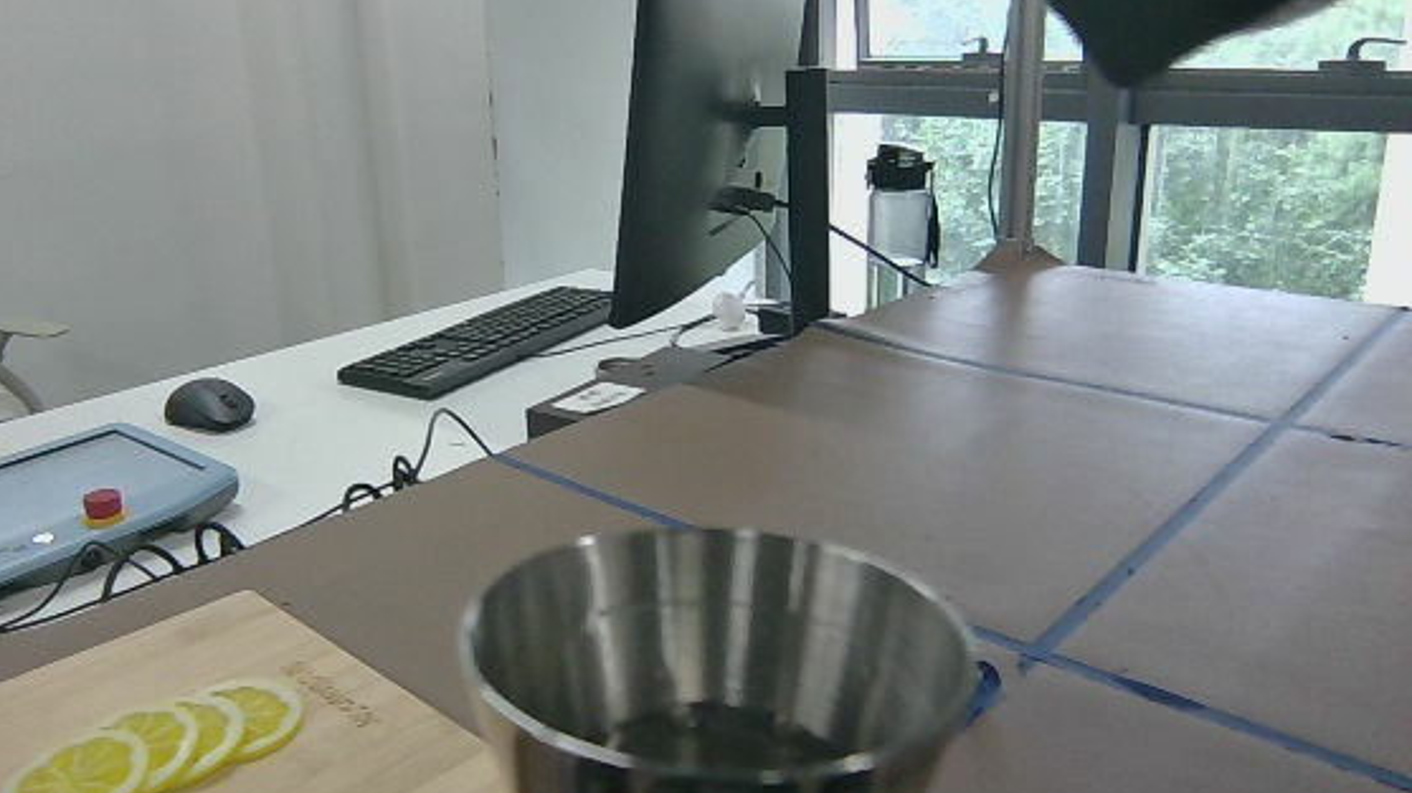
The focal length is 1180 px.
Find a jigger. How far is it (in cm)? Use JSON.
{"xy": [721, 710], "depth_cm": 13.8}
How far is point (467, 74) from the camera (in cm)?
239.7
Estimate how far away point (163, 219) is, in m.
2.64
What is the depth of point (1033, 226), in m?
1.35
